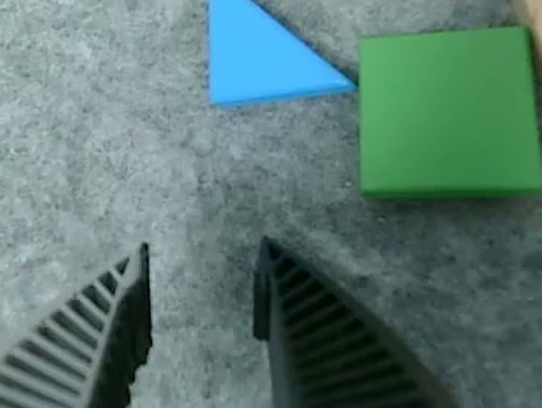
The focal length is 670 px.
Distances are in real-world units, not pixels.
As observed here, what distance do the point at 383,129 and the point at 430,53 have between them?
18mm

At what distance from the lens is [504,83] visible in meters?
0.13

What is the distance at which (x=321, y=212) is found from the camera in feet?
0.45

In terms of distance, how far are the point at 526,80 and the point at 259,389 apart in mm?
78

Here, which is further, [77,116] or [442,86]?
[77,116]

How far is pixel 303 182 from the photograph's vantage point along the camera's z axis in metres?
0.14

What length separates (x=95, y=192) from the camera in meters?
0.15

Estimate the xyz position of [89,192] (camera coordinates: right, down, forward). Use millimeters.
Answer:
(-41, -2, 148)

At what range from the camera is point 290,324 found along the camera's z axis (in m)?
0.11

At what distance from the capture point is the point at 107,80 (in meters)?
0.15

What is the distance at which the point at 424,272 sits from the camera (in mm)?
132

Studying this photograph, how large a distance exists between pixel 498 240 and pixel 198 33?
0.252ft

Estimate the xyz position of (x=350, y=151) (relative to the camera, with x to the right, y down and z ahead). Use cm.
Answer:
(1.6, -1.1, 13.9)

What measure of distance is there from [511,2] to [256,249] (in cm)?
7.3

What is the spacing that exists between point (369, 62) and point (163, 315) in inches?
2.65

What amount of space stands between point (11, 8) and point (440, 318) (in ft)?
0.40

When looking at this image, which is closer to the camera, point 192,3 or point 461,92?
point 461,92

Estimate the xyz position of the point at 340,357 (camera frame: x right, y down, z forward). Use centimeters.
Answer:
(1.0, 2.2, 9.9)

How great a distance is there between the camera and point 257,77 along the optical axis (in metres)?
0.14

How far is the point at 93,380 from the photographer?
90 millimetres
